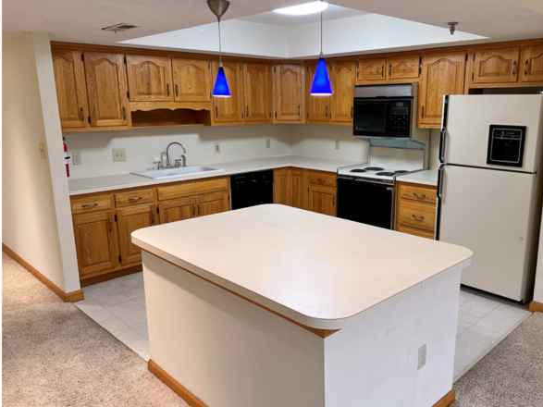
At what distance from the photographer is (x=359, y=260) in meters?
1.87

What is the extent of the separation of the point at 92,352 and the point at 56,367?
8.0 inches

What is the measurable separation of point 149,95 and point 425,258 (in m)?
3.18

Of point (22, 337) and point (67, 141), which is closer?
point (22, 337)

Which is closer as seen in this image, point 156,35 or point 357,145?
point 156,35

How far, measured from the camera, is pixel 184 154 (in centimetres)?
483

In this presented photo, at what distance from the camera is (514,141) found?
9.75ft

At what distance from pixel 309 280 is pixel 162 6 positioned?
1.52 metres

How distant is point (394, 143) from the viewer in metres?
4.61

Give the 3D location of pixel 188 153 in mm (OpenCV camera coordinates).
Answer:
(-888, -542, 4899)

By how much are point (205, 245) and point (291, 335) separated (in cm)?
67

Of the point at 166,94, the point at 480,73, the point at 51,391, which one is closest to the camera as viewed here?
the point at 51,391

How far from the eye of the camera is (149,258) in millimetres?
2432

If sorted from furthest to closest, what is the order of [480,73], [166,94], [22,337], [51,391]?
1. [166,94]
2. [480,73]
3. [22,337]
4. [51,391]

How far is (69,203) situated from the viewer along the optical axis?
136 inches

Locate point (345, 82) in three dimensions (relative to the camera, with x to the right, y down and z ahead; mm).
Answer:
(780, -1271, 4667)

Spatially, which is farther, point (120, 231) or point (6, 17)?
point (120, 231)

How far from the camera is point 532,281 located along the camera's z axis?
3243 mm

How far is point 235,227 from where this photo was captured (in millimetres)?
2427

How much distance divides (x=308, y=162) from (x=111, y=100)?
2190mm

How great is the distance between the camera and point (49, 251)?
3703 mm

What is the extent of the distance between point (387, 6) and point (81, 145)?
310 cm

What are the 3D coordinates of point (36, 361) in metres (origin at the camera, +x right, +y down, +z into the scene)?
(-1.39, 0.94, 2.78)
